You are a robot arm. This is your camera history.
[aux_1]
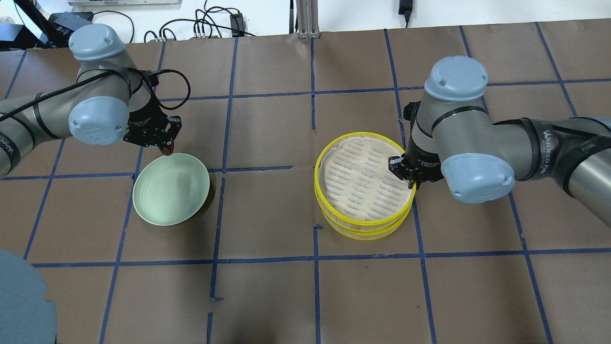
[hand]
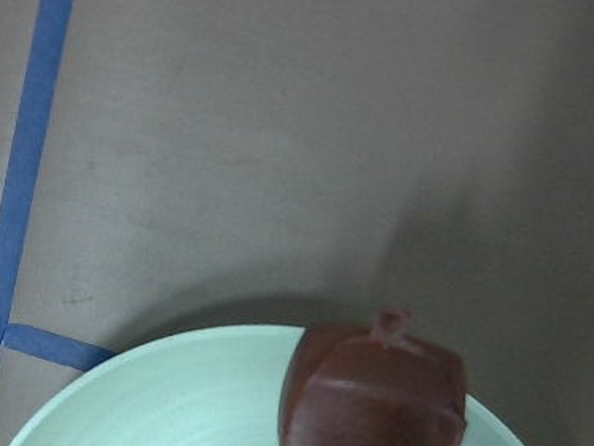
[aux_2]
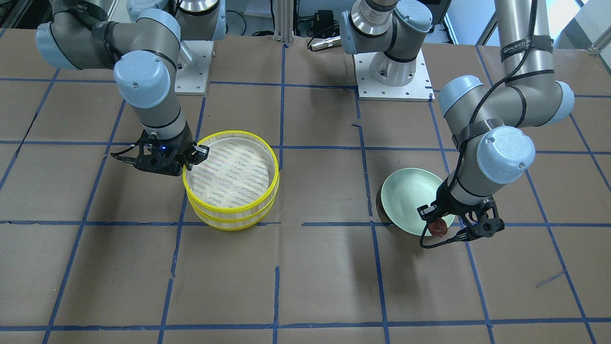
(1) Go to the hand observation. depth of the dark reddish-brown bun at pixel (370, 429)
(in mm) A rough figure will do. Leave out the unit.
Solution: 148
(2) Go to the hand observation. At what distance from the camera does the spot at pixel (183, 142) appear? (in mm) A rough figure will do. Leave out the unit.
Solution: 233
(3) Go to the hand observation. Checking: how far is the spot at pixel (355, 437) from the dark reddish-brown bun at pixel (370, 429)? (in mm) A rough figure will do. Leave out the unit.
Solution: 3
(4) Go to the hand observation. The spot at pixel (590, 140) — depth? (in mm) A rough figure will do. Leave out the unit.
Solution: 224
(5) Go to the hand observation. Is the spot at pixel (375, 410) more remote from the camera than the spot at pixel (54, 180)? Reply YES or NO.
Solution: NO
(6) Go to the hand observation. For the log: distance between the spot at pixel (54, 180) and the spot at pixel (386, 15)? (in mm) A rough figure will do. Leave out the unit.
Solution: 115
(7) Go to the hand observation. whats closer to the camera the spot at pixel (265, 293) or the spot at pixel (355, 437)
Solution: spot at pixel (355, 437)
